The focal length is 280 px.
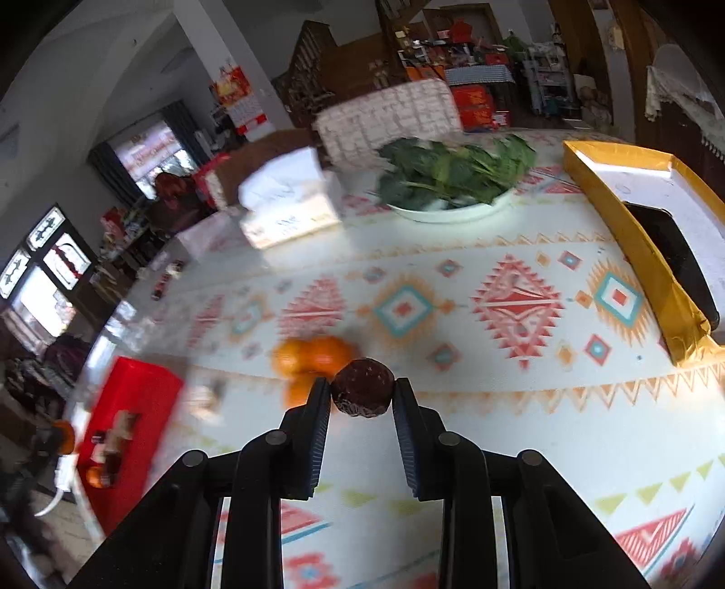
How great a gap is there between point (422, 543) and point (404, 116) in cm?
85.3

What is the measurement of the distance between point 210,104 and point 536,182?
727.5 cm

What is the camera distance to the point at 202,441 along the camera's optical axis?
20.7 centimetres

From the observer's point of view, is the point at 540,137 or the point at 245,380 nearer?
the point at 245,380

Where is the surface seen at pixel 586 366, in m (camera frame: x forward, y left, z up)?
(0.130, -0.144, -0.034)

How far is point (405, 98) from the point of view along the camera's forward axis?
23.32 inches

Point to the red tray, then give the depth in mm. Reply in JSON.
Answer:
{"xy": [136, 399], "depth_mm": 289}

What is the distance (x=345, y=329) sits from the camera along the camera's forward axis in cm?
23.0

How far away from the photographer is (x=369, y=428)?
167 millimetres

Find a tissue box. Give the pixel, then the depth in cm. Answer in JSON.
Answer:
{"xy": [293, 209], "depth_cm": 33.9}

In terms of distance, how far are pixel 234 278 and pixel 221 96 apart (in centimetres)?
257.9

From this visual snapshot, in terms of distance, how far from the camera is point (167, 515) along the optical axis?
4.2 centimetres

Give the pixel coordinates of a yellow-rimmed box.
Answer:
(635, 236)

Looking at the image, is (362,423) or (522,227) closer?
(362,423)

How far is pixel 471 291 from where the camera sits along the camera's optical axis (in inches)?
8.08

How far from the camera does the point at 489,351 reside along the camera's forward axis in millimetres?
168

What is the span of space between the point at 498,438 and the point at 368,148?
31.41 inches

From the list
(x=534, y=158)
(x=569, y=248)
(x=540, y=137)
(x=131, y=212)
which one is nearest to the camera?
(x=569, y=248)

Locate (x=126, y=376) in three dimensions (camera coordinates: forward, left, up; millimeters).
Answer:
(344, 395, -108)

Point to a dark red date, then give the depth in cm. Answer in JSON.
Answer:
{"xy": [363, 393], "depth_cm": 10.8}

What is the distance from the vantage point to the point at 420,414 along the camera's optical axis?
90 millimetres
